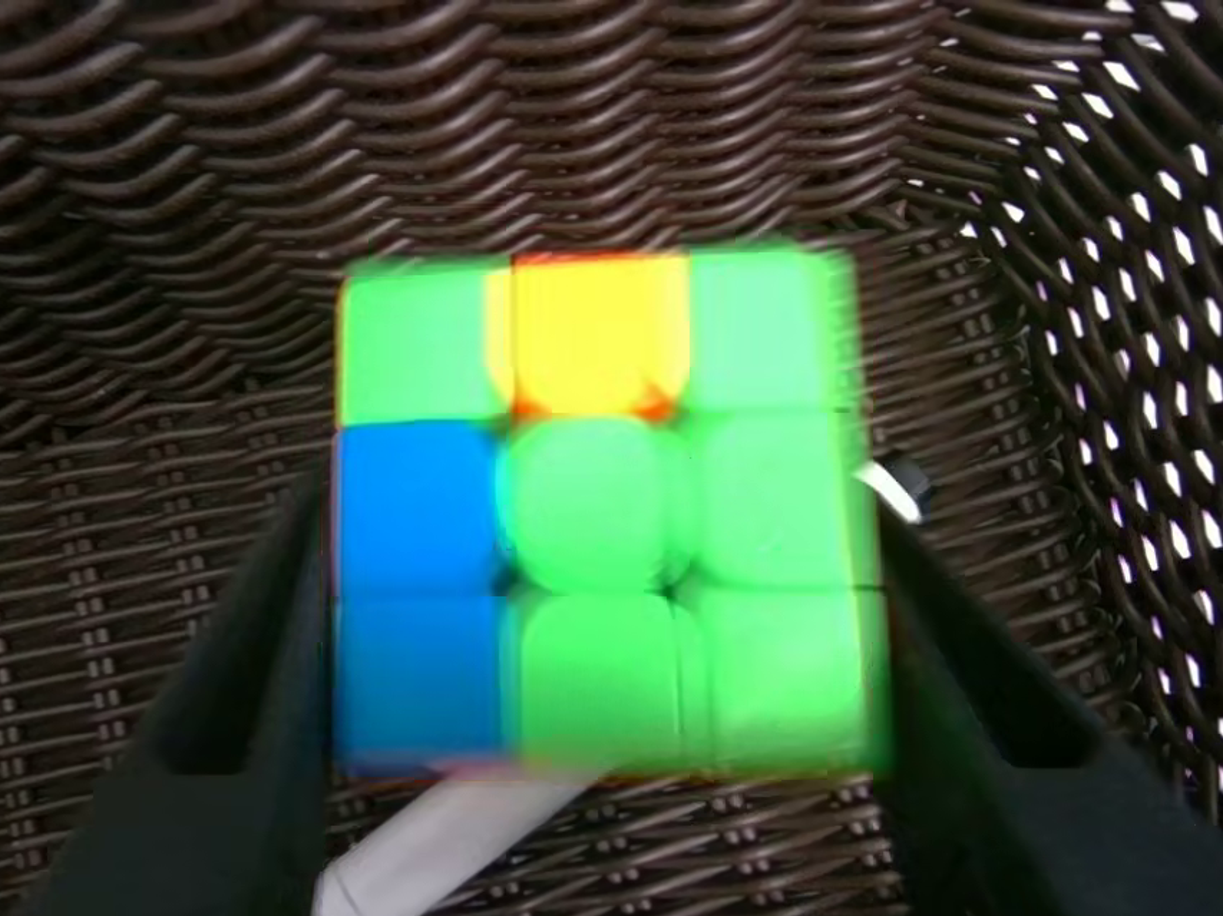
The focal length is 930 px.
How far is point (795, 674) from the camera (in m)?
0.095
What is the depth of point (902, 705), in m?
0.096
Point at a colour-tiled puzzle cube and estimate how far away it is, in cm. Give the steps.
Position in the image: (611, 589)
Edge pixels: (334, 516), (872, 508)
Apparent span = √((872 − 334)² + (516 − 508)²) = 538 px
Actual span ≈ 5.8 cm
Depth = focal length × actual span ÷ apparent span = 930 × 5.8 ÷ 538 = 10.0 cm
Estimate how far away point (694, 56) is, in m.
0.131
